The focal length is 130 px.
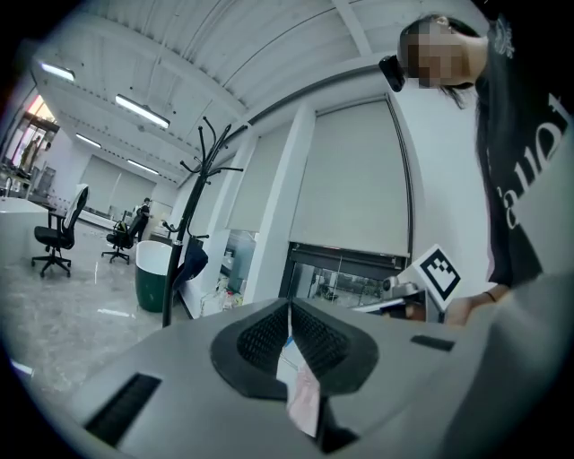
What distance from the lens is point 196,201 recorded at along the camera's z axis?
63.8cm

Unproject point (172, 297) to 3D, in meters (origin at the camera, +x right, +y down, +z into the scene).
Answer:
(-0.604, 0.353, 0.535)

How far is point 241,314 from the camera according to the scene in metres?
0.077

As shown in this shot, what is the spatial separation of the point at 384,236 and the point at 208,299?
1557mm

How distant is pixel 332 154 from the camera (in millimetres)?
985

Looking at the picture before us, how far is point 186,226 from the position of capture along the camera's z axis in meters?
0.605

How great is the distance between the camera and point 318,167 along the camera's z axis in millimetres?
1025

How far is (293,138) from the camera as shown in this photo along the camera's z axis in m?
0.984

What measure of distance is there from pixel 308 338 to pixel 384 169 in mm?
993

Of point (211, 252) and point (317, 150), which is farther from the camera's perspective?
point (211, 252)

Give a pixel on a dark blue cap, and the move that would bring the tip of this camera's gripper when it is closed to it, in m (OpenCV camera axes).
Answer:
[192,261], offset (-0.483, 0.103, 0.469)

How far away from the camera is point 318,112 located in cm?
120.6

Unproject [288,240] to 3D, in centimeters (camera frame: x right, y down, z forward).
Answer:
(-0.2, 8.1, 99.0)

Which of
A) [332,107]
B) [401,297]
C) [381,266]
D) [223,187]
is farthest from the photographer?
[223,187]

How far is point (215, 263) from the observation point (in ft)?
4.660

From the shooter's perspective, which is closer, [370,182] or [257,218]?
[370,182]

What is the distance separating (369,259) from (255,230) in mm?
889

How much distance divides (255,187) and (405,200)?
1.287m
